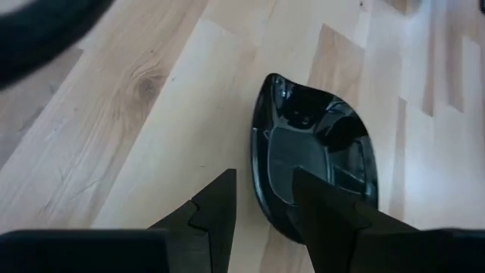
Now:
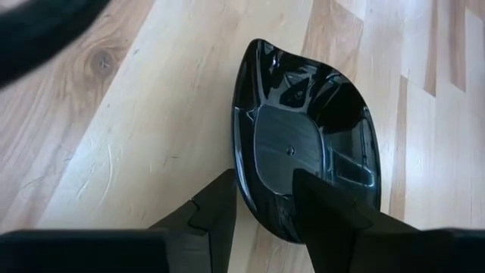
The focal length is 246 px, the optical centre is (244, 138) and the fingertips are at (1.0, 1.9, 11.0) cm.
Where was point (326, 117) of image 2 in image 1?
[330, 138]
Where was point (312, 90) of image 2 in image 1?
[318, 115]
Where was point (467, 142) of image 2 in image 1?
[466, 159]
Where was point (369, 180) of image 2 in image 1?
[366, 189]
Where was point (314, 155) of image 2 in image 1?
[320, 170]
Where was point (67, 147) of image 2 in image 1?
[120, 156]
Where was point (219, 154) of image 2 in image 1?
[239, 165]
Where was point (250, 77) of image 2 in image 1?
[266, 105]
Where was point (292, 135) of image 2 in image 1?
[301, 152]
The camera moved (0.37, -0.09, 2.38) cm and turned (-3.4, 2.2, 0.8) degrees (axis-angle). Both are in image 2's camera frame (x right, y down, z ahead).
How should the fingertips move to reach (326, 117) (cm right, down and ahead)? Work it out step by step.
In image 1: (330, 138)
Lens distortion: small
Without the rotation = (330, 138) rotated by (3.4, -2.2, -0.8) degrees = (320, 122)
Parallax in x = 320 − 326 = -6 px, too small to triangulate
Estimated depth ≈ 13.4 cm
Right of the camera = (x − centre x) × depth / focal length = (326 − 244) × 13.4 / 246 = 4.5 cm
Down from the camera = (y − centre y) × depth / focal length = (117 − 138) × 13.4 / 246 = -1.1 cm
Offset = (right, down, depth) − fingertips = (4.5, -1.1, 13.4) − (1.0, 1.9, 11.0) = (3.5, -3.0, 2.4) cm
Between the fingers? no
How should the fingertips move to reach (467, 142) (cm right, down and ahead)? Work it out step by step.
In image 1: (466, 159)
Lens distortion: small
Without the rotation = (466, 159) rotated by (3.4, -2.2, -0.8) degrees = (449, 141)
Parallax in x = 449 − 467 = -18 px
Pixels from centre = 449 − 244 = 205 px
Depth = (focal length × move right − pixels from centre × move ahead) / parallax = (246 × 0.37 − 205 × 2.38) / (-18) = (91.02 − 487.9) / (-18) = -396.88 / (-18) = 22.0 cm
Right of the camera ≈ 20.3 cm
Down from the camera ≈ 0.4 cm
Offset = (right, down, depth) − fingertips = (20.3, 0.4, 22.0) − (1.0, 1.9, 11.0) = (19.3, -1.5, 11.0) cm
Between the fingers? no
